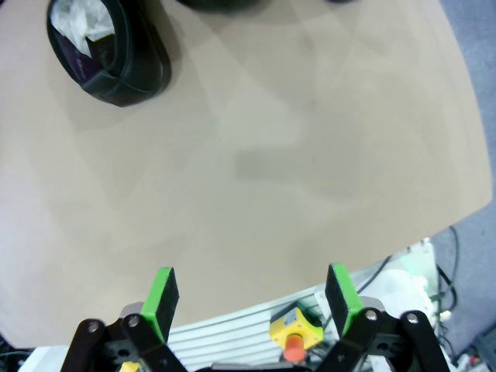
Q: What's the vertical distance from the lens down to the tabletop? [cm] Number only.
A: 28.3
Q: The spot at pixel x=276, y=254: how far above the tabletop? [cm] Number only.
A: 0.0
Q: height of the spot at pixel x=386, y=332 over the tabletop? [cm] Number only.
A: 21.7
